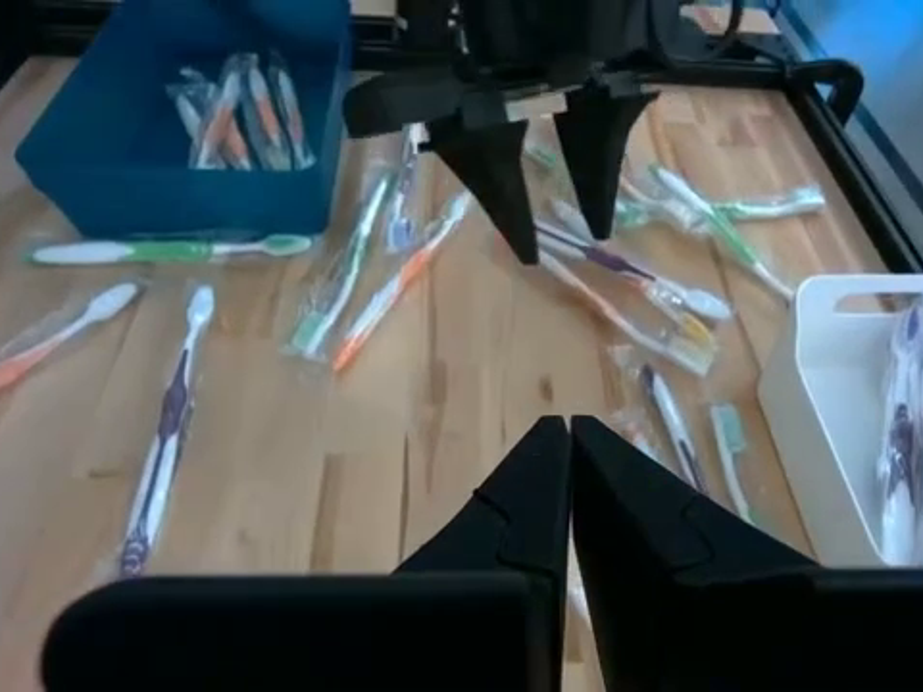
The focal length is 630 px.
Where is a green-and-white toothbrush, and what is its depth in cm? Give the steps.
Pixel: (279, 247)
Edge pixels: (29, 255), (310, 246)
Span in the image = √((310 - 29)² + (255 - 246)²) = 281 px
Physical span ≈ 18.0 cm
Distance = focal length × physical span / span in the image = 630 × 18.0 / 281 = 40.4 cm
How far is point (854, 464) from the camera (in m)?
0.361
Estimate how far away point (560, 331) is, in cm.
41.3
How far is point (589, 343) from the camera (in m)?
0.409
